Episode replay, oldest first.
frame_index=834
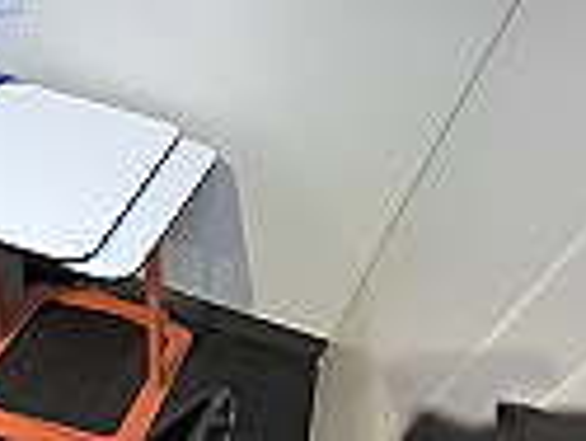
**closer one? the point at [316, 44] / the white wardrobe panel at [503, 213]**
The white wardrobe panel at [503, 213] is closer to the camera.

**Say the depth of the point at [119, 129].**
Depth: 86 centimeters.

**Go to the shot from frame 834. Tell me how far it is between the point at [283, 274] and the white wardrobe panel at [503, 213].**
Around 70 centimeters.

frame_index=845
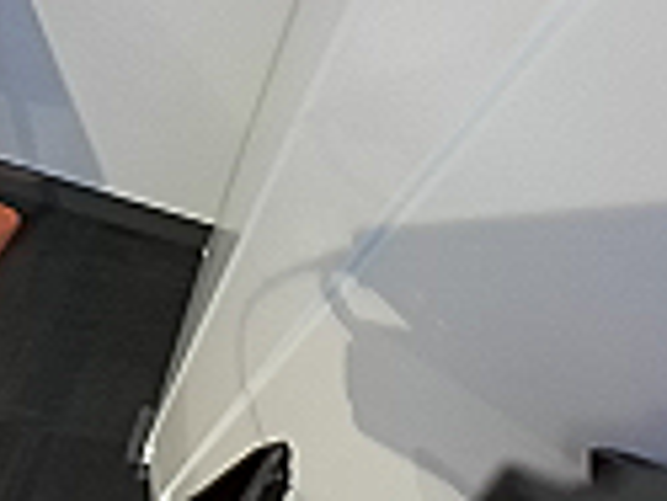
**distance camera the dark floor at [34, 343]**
Close to 95 centimeters.

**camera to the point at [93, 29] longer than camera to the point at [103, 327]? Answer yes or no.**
No

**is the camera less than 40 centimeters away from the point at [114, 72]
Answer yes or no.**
No

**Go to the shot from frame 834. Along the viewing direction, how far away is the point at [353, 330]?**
Depth: 106 centimeters.

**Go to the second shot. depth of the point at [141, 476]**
Depth: 90 centimeters.

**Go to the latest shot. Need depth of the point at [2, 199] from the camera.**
Its depth is about 109 centimeters.

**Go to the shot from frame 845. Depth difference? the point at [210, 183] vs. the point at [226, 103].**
Roughly 17 centimeters.

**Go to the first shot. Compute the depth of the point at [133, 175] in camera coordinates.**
The point at [133, 175] sits about 75 centimeters away.

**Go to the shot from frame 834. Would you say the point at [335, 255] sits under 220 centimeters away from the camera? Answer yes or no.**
Yes

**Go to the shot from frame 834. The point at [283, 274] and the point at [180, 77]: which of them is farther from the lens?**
The point at [283, 274], by depth.

